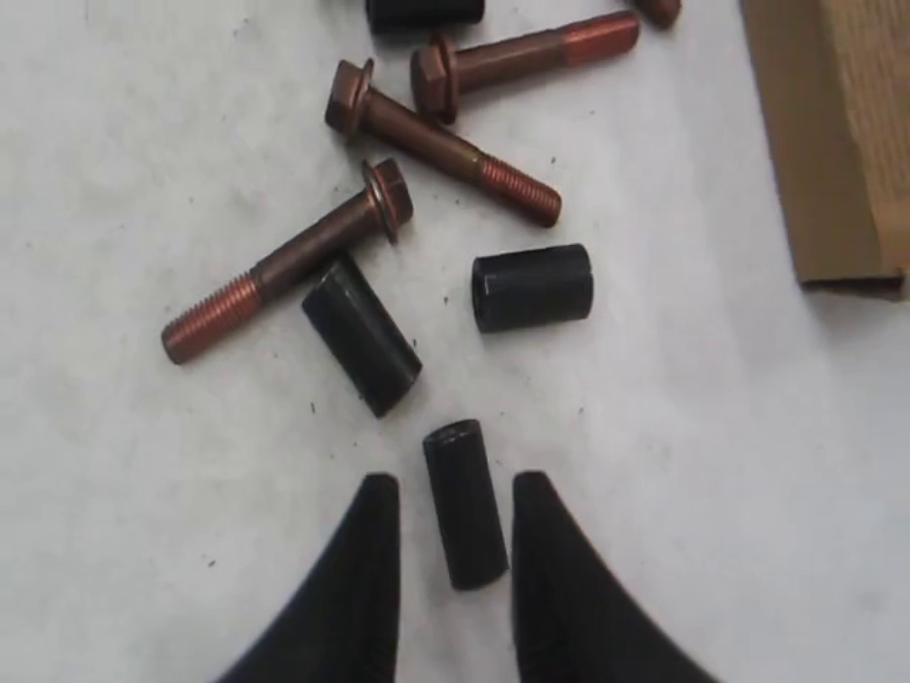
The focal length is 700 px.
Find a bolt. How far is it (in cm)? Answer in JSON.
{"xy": [380, 207], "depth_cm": 16.7}
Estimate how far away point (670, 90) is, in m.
0.193
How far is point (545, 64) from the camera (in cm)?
18.0
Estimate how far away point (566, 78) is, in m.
0.187
